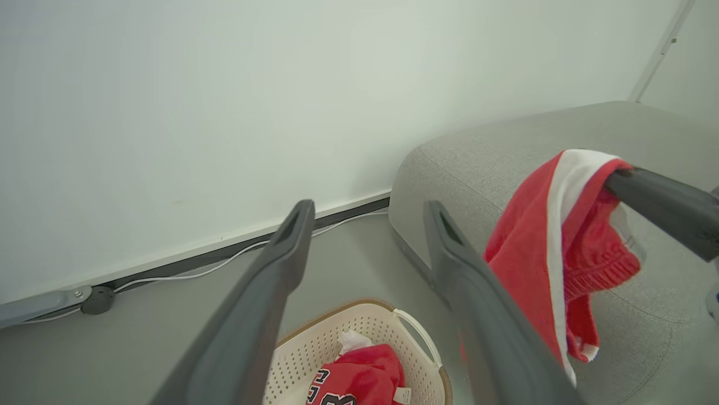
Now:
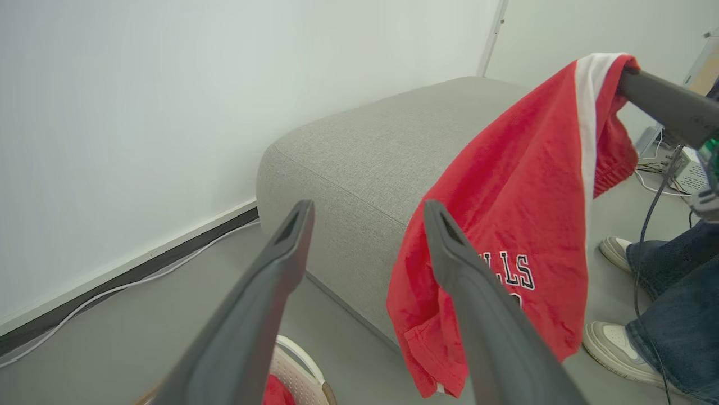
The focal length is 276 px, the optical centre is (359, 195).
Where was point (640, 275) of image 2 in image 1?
out of view
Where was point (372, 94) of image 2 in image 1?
[509, 109]
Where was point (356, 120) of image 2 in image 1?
[501, 136]
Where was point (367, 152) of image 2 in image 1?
[513, 169]
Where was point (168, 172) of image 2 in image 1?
[327, 158]
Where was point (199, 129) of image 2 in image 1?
[358, 126]
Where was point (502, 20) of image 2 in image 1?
[673, 39]
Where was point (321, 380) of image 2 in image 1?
[439, 363]
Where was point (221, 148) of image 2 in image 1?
[369, 144]
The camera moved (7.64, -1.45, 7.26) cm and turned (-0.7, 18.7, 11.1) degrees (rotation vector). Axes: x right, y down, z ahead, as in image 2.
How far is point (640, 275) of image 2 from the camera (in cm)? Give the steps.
Same point in image 1: out of view, so can't triangulate
Estimated depth ≈ 70.3 cm
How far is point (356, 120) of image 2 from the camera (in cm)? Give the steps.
Same point in image 1: (501, 136)
Lens distortion: small
Corrected for the turn = (501, 136) rotated by (0.7, -18.7, -11.1) degrees = (389, 123)
Disparity in x = 389 - 356 = 33 px
Pixels from centre = 389 - 359 = 30 px
Depth = (focal length * move right - pixels from centre * move ahead) / disparity = (276 * 7.64 - 30 * 7.26) / 33 = (2108.64 - 217.8) / 33 = 1890.84 / 33 = 57.3 cm
